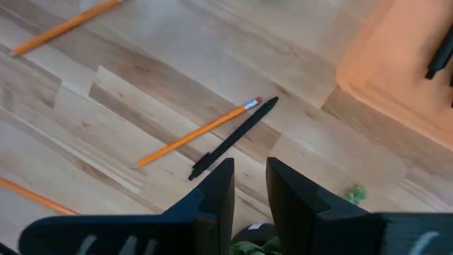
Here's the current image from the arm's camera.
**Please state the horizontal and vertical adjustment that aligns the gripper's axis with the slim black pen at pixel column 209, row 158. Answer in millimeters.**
Left: 36 millimeters, down: 76 millimeters.

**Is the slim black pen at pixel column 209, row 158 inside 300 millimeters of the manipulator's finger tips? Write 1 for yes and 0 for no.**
1

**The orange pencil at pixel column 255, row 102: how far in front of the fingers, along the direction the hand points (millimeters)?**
About 150 millimeters.

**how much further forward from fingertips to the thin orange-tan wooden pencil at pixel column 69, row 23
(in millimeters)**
About 201 millimeters.

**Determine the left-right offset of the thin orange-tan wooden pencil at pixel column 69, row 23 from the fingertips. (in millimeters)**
Left: 204 millimeters.

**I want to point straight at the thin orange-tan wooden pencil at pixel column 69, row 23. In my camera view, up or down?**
Up.

